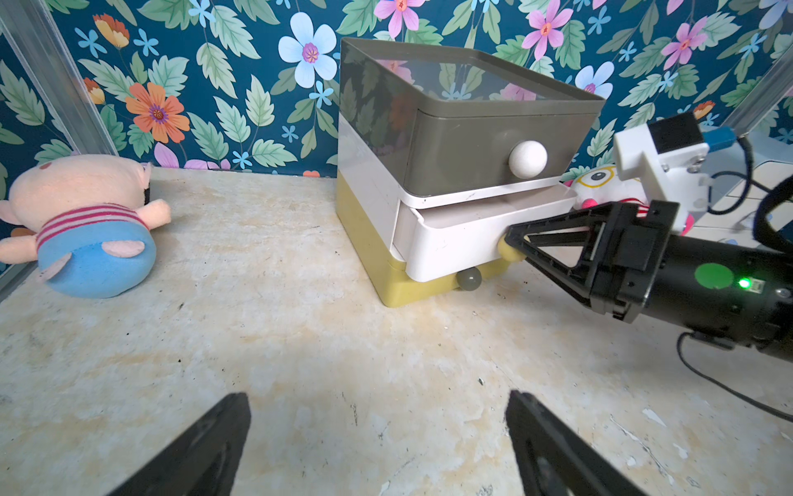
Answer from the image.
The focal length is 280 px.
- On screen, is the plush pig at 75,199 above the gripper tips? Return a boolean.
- true
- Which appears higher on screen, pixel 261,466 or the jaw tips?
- the jaw tips
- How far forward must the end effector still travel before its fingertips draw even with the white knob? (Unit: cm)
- 17.5 centimetres
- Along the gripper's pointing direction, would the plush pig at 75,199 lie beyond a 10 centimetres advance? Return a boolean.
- true
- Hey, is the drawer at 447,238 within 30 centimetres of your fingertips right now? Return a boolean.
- true
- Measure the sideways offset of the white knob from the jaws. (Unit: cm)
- right by 12.2 centimetres
